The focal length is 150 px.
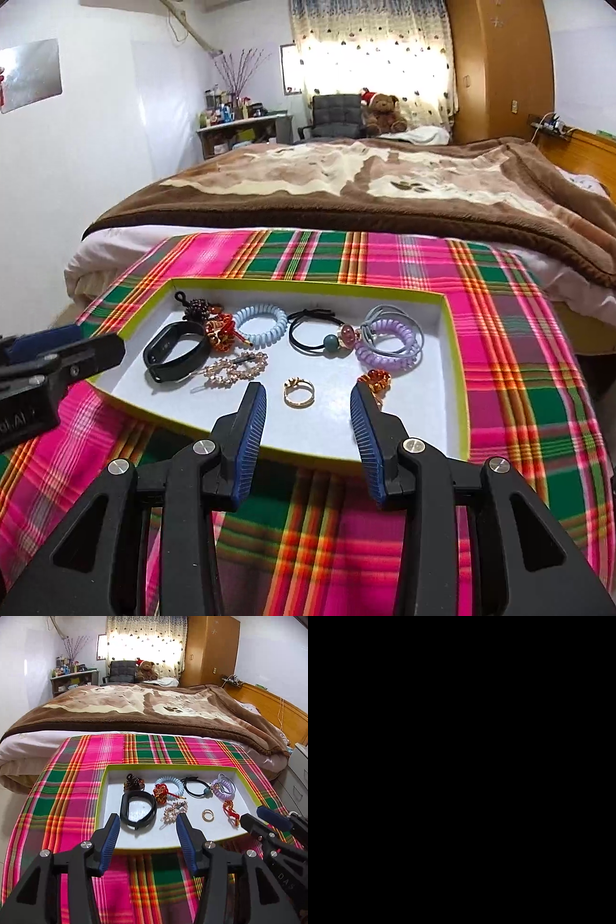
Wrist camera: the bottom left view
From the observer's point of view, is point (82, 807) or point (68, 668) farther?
point (68, 668)

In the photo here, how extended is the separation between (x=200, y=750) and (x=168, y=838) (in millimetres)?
273

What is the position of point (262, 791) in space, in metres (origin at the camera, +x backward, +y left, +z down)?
(-0.289, -0.273, 0.049)

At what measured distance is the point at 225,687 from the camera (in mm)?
1669

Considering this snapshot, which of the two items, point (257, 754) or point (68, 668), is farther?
point (68, 668)

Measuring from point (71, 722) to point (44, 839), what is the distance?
0.469 metres

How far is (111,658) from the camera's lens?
6.206ft

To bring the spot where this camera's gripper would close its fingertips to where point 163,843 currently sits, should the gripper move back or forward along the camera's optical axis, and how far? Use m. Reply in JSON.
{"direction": "forward", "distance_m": 0.054}

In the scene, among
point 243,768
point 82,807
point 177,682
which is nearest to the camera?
point 82,807

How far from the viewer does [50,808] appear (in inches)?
7.56

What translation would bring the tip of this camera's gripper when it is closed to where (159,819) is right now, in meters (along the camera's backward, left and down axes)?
(-0.084, -0.015, 0.032)

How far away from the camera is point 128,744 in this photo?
0.365 metres

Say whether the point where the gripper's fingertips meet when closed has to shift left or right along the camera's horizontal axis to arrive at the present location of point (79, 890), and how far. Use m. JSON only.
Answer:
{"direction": "left", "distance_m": 0.024}

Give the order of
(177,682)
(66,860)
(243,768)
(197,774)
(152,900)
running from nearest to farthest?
(66,860) → (152,900) → (197,774) → (243,768) → (177,682)

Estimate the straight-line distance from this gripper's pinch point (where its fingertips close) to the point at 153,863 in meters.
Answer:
0.083

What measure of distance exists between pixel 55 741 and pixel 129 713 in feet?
1.255

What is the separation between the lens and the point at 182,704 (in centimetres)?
106.0

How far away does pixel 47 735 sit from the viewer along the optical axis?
0.439 meters

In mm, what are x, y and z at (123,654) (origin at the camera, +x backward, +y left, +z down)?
(-1894, 485, -2005)

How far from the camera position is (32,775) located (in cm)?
45.8

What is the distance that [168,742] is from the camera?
39.8 cm

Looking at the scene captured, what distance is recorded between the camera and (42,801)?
7.88 inches

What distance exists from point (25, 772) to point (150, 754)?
541mm

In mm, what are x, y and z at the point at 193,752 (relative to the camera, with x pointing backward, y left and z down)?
(-378, -106, -48)

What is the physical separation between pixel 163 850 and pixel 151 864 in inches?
1.08

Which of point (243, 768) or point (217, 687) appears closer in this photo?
point (243, 768)

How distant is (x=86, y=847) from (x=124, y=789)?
181mm
